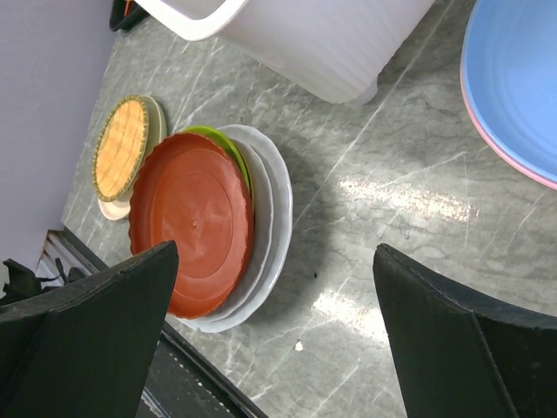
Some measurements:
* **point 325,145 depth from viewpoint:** 33 cm
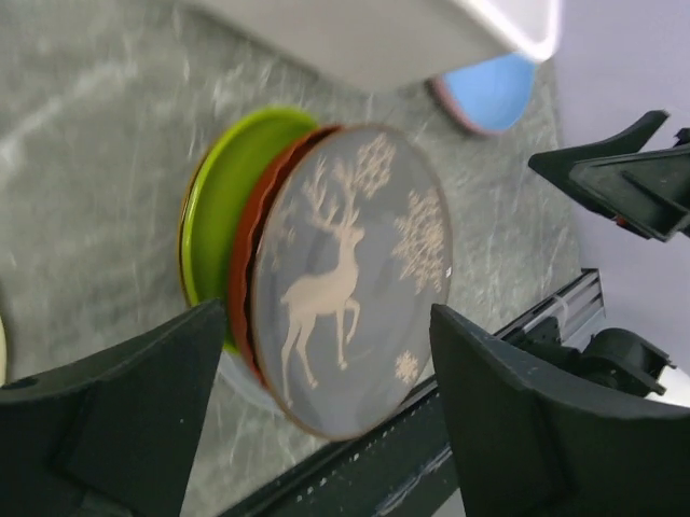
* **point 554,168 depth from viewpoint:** 38 cm
